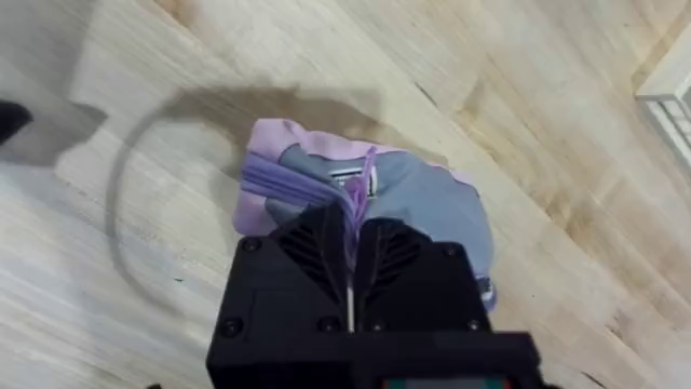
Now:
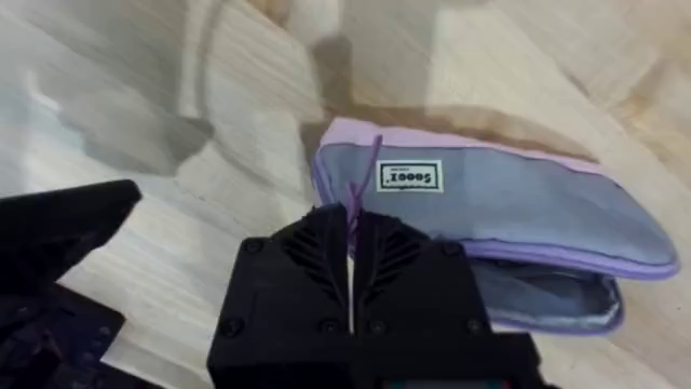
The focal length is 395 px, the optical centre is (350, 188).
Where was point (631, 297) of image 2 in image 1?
[496, 288]
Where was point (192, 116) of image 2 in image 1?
[82, 100]
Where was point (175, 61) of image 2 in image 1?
[73, 45]
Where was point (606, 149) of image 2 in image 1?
[455, 149]
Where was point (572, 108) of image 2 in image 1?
[426, 114]
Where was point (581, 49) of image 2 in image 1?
[425, 68]
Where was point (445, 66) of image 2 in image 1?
[326, 72]
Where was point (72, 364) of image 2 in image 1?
out of view
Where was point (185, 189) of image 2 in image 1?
[64, 182]
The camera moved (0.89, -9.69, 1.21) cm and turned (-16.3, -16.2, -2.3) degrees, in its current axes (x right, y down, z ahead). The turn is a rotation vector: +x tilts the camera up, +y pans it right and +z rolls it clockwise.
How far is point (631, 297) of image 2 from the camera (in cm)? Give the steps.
In image 1: (496, 288)
Lens distortion: small
With the camera's turn undone = (496, 288) rotated by (16.3, 16.2, 2.3) degrees = (631, 188)
Parallax in y = 188 - 297 = -109 px
Pixels from centre = 188 - 188 = 0 px
Depth = (focal length * move down - pixels from centre * move ahead) / parallax = (395 * (-9.69) - 0 * 1.21) / (-109) = (-3827.55 - 0) / (-109) = -3827.55 / (-109) = 35.1 cm
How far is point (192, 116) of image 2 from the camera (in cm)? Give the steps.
In image 1: (82, 100)
Lens distortion: small
With the camera's turn undone = (82, 100) rotated by (16.3, 16.2, 2.3) degrees = (209, -16)
Parallax in y = -16 - 116 = -132 px
Pixels from centre = -16 - 188 = -204 px
Depth = (focal length * move down - pixels from centre * move ahead) / parallax = (395 * (-9.69) - (-204) * 1.21) / (-132) = (-3827.55 - (-246.84)) / (-132) = -3580.71 / (-132) = 27.1 cm
